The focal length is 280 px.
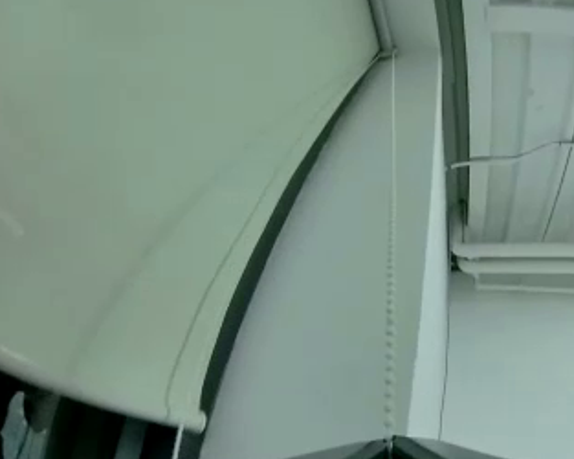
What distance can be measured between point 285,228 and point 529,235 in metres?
2.012

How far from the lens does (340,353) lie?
0.857 ft

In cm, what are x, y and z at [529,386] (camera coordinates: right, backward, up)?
(140.1, -103.2, -89.6)

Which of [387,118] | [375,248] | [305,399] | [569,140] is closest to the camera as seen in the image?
[305,399]

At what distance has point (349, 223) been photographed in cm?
39.6

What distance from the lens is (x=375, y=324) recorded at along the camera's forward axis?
26.5cm

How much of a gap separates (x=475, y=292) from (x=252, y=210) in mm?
1877

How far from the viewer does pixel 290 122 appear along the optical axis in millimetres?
527

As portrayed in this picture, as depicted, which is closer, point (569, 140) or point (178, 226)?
point (178, 226)

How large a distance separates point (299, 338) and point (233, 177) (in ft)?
0.786

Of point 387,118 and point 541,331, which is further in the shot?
point 541,331

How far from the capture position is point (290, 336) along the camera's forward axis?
309 mm

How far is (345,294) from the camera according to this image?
12.27 inches

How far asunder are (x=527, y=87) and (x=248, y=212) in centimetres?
144.6

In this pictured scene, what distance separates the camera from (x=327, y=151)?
1.931ft

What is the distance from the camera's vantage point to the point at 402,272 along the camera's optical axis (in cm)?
29.1

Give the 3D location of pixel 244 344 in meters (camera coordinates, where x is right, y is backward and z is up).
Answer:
(-0.058, -0.338, -0.138)

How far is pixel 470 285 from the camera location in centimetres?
169.3

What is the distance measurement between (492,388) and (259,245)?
1696mm

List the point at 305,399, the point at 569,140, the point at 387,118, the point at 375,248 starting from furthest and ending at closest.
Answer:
the point at 569,140 > the point at 387,118 > the point at 375,248 > the point at 305,399

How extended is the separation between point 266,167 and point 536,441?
1.880m

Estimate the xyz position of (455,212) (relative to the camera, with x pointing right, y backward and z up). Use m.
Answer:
(1.100, -1.658, 0.169)

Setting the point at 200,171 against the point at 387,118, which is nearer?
the point at 200,171
